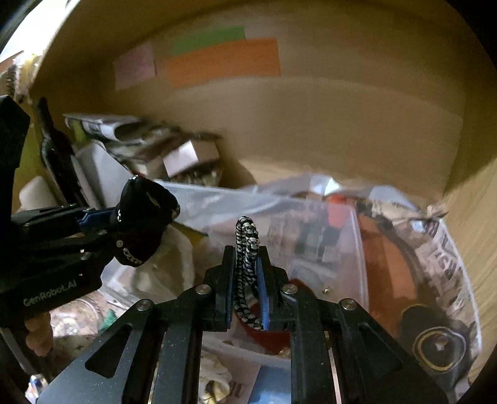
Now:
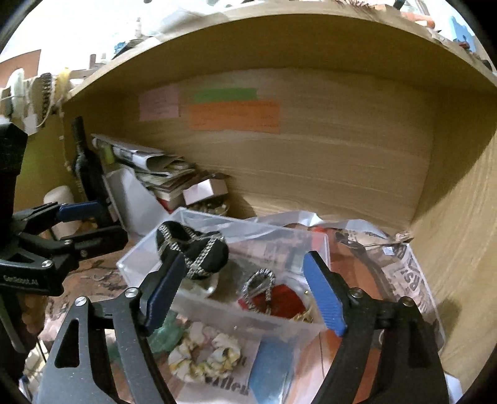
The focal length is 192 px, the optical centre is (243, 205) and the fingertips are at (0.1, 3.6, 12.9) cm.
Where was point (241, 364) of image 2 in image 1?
[234, 397]
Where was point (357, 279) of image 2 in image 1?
[388, 265]
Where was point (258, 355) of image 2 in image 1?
[257, 383]
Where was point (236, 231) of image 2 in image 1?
[230, 205]
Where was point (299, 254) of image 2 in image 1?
[314, 232]
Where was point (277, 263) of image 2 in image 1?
[285, 246]
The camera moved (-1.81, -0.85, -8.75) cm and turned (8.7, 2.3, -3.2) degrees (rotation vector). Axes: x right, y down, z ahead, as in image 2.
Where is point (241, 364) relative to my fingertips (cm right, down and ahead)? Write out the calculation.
In image 1: (234, 397)
Lens distortion: too large to triangulate
Depth by eye ~ 16.5 cm
Right of the camera ~ -0.3 cm
Down from the camera ~ 18.4 cm
From the fingertips = (right, down, depth) - fingertips = (-0.3, 18.4, 16.5) - (0.1, 3.6, 12.9) = (-0.4, 14.8, 3.6) cm
Between the fingers? no
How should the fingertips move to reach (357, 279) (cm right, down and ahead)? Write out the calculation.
In image 1: (388, 265)
Lens distortion: noticeable, but triangulation still works here
With the camera's turn undone = (388, 265) rotated by (-8.7, -2.3, 3.2) degrees = (381, 305)
Disparity in y = 305 - 279 = 26 px
Pixels from centre = 305 - 205 = 100 px
Depth = (focal length * move down - pixels from centre * move ahead) / disparity = (192 * (-0.85) - 100 * (-8.75)) / 26 = (-163.2 - (-875)) / 26 = 711.8 / 26 = 27.4 cm
Right of the camera ~ 19.8 cm
Down from the camera ~ 12.9 cm
From the fingertips = (right, down, depth) - fingertips = (19.8, 12.9, 27.4) - (0.1, 3.6, 12.9) = (19.7, 9.3, 14.5) cm
Between the fingers? no
